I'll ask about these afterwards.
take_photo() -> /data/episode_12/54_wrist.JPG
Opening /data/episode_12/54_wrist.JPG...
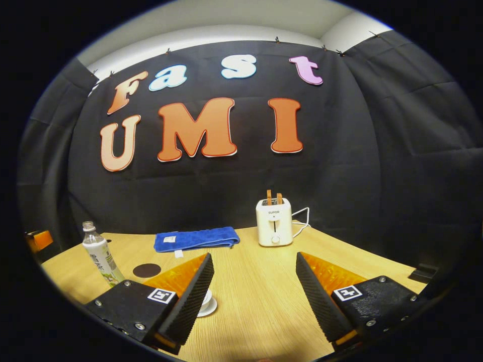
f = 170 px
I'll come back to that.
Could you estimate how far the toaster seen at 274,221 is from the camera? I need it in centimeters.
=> 53.2
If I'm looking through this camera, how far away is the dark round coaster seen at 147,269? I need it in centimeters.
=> 34.9
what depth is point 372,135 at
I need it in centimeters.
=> 66.1
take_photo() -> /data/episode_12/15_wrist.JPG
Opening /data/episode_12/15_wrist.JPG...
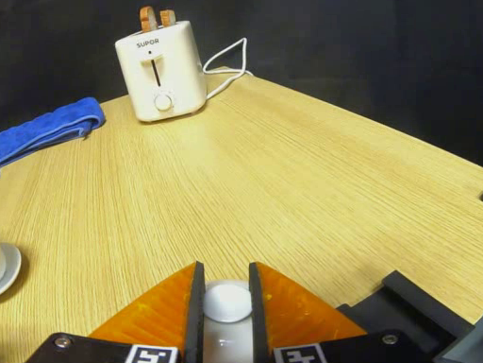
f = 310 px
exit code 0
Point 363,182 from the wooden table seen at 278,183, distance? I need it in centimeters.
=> 8.2
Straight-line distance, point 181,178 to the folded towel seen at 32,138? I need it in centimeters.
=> 39.2
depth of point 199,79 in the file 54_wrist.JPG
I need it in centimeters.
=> 69.2
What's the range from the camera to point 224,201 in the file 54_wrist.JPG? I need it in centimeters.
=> 77.7
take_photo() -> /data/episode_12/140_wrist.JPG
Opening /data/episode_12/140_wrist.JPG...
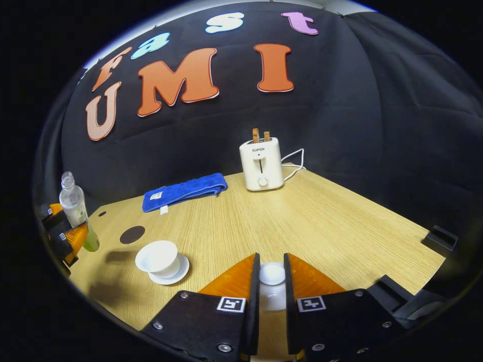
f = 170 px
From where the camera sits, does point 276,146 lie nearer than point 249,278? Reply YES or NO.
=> NO
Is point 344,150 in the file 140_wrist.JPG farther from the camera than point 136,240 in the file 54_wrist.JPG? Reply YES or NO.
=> YES
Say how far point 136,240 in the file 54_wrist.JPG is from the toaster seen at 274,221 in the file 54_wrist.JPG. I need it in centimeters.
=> 64.2
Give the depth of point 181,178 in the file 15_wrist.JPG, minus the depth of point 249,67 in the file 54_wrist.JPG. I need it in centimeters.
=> -38.5
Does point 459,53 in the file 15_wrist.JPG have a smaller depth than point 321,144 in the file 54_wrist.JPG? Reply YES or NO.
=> YES
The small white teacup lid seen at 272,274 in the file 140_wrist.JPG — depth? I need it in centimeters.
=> 10.9
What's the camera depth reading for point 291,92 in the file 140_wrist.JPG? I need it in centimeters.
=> 65.7
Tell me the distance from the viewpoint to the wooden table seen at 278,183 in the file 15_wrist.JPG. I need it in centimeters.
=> 29.6
